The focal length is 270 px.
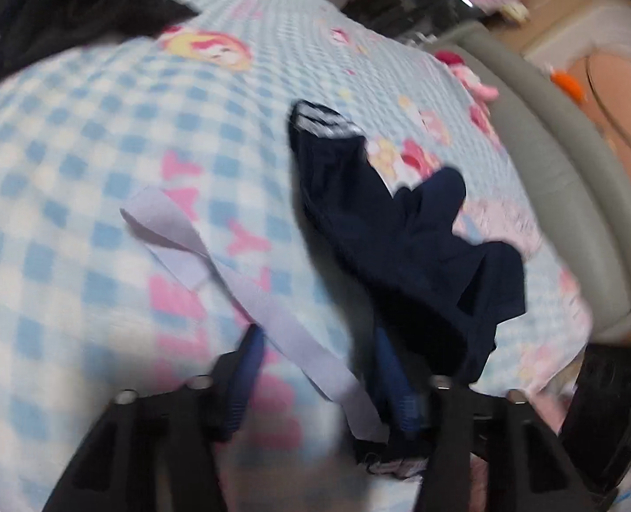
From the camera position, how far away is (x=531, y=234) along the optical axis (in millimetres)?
375

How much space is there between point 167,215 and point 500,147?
906 millimetres

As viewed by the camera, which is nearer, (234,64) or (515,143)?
(234,64)

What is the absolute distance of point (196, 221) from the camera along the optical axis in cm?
12.4

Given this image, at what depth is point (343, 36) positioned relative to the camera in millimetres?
603

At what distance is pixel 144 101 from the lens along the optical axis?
134 millimetres

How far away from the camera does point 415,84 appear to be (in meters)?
0.625

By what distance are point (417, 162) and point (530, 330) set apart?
12.27 inches

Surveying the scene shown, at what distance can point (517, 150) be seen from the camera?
69.8cm

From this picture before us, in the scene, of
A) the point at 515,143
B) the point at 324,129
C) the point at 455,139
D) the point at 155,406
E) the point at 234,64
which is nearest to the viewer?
the point at 155,406

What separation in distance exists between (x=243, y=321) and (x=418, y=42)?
1647 millimetres

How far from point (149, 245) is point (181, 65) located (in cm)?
17.8

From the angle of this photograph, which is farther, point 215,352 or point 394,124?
point 394,124

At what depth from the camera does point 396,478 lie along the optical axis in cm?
11.5

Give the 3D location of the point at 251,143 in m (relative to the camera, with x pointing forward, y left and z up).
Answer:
(0.167, 0.043, 0.075)

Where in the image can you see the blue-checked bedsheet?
[85,154]

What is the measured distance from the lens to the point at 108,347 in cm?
7.2

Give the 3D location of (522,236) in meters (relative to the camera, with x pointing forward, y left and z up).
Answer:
(0.369, -0.361, 0.037)
